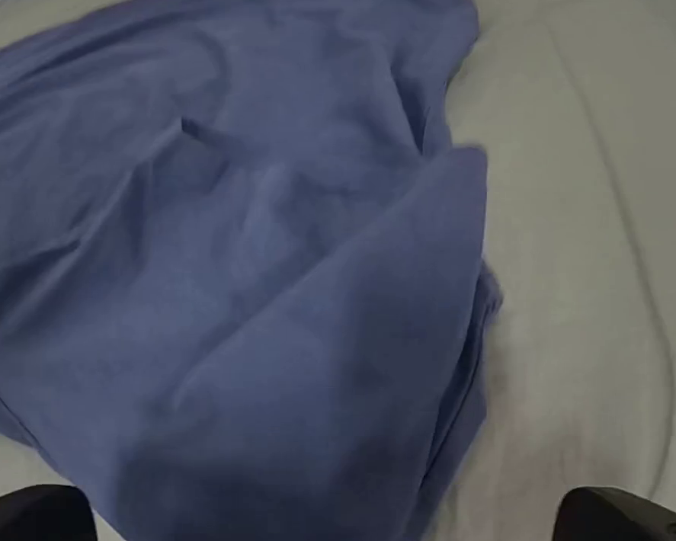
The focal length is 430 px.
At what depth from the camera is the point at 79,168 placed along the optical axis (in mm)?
235

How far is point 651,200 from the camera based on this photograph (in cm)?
19.3

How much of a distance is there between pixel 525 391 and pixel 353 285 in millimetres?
74

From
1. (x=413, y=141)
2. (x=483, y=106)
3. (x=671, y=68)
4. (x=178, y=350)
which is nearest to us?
(x=178, y=350)

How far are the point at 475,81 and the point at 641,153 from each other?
0.117m

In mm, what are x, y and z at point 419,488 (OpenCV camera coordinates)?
(26, 69, 124)

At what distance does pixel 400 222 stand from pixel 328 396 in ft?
0.252

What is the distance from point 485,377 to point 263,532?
9.2 centimetres

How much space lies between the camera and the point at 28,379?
0.493ft

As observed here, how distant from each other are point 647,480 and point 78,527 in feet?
0.571

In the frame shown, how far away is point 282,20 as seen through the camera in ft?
1.052

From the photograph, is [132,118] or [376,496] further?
[132,118]

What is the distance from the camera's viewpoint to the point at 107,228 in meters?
0.189

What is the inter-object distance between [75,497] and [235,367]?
0.076 meters

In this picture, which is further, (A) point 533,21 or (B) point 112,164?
(A) point 533,21

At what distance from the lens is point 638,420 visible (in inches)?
5.11

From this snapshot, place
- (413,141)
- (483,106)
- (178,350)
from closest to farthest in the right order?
(178,350) < (413,141) < (483,106)

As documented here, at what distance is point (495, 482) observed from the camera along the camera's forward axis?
124 millimetres

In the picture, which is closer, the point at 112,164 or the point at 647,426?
the point at 647,426

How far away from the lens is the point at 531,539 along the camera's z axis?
11.2 centimetres

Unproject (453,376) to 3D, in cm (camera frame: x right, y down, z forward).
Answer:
(4.0, 3.7, 14.4)

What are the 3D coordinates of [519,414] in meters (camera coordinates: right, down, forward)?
(0.064, 0.050, 0.137)

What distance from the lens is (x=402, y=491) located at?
12.0cm
